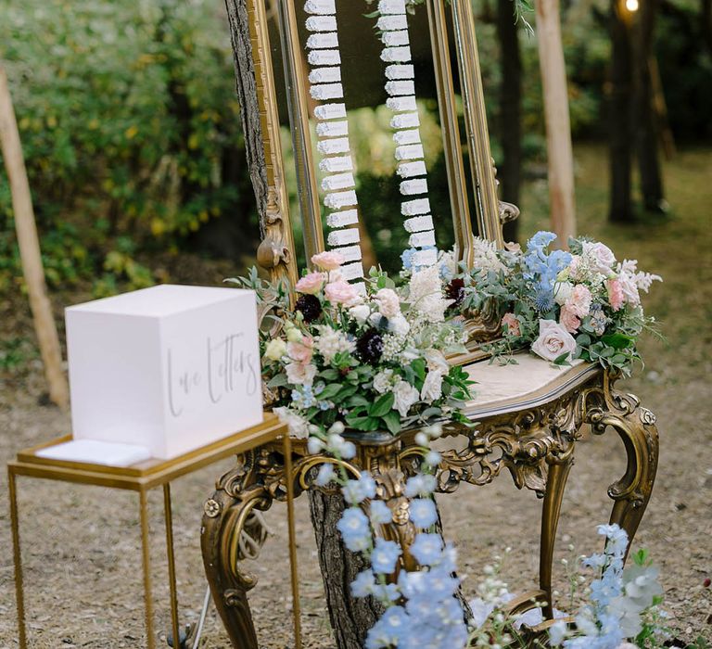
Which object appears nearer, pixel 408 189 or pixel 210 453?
pixel 210 453

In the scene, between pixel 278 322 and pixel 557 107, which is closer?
pixel 278 322

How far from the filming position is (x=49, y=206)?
664 centimetres

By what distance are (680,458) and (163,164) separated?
4231 mm

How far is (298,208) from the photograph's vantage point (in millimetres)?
2424

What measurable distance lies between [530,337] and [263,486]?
877 millimetres

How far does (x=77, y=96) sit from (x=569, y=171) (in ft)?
11.0

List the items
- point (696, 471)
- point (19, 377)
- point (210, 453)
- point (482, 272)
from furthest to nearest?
point (19, 377), point (696, 471), point (482, 272), point (210, 453)

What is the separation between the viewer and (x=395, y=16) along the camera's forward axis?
2561mm

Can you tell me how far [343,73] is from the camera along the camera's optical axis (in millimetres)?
2451

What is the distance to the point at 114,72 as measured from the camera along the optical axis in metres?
6.47

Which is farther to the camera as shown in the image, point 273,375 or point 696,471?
point 696,471

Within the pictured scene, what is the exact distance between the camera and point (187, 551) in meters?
3.85

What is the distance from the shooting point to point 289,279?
2.27 meters

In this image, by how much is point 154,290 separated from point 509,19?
6.04m

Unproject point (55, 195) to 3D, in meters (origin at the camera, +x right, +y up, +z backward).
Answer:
(-2.13, 0.92, -6.85)

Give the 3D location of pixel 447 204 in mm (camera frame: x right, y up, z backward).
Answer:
(255, 336, -2703)

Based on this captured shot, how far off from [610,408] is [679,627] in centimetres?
84

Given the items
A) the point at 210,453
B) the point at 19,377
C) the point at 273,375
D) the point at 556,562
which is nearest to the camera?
the point at 210,453

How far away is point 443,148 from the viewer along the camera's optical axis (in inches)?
106

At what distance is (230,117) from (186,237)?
1088mm

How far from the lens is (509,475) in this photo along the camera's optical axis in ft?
15.3

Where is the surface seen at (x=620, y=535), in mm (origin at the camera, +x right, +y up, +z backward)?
(568, -452, -2074)
